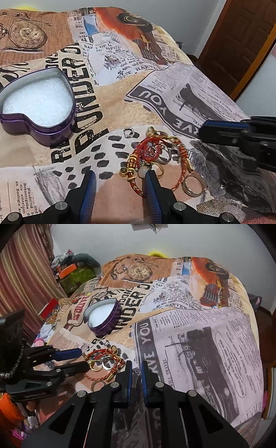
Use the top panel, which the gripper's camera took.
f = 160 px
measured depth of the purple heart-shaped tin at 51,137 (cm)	15.0
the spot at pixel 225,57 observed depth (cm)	173.8
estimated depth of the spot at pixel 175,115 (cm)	20.9
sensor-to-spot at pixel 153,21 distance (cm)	151.8
